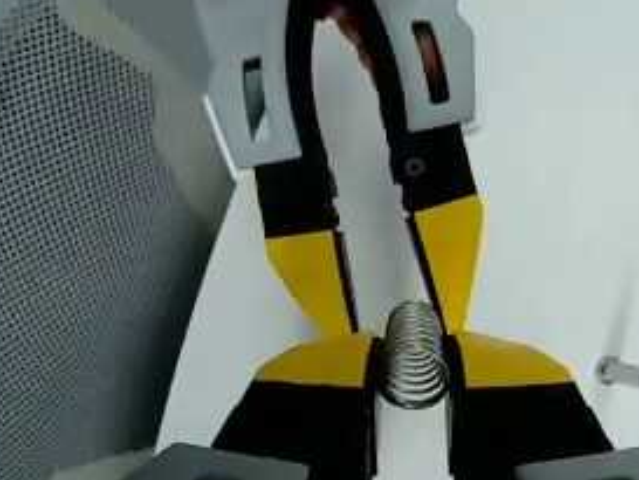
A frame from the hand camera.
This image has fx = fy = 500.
The distance from the camera to point (115,382) is 0.301 m.
From the lens, point (71,101) is about 0.220 m away.
Point (165,476) lies at roughly 0.064 m from the camera.
Point (630,174) lies at roughly 0.258 m from the camera.
